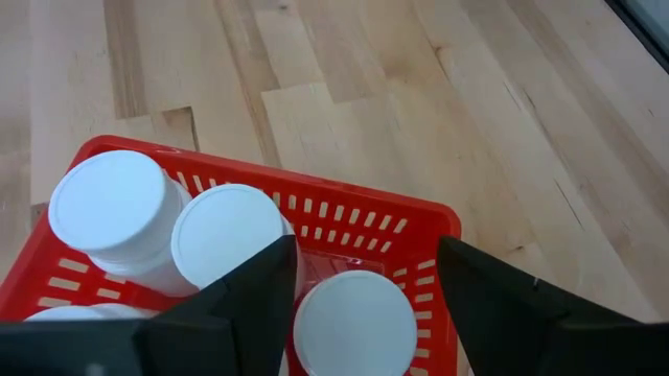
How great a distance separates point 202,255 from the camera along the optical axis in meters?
0.104

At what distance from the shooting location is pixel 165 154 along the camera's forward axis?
0.434 ft

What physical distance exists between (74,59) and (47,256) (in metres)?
0.159

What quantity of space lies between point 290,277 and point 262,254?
12mm

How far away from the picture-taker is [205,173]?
0.452 ft

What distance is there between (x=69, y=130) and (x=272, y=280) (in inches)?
7.47

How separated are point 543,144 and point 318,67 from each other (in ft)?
0.533

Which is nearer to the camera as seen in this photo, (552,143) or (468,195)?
(468,195)

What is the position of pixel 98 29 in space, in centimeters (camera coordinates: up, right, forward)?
(10.8, -16.0, 22.5)

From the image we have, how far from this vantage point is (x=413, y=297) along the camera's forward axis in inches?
5.91

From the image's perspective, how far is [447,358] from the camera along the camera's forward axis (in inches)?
4.76

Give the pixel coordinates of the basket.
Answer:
(419, 226)

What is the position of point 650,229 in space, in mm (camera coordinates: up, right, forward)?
(-24, 198, 212)

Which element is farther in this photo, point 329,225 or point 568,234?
point 568,234

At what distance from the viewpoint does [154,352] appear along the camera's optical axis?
0.121ft

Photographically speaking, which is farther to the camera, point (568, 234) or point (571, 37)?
point (571, 37)

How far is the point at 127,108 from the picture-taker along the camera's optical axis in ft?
0.669

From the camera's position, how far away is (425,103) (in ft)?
0.759
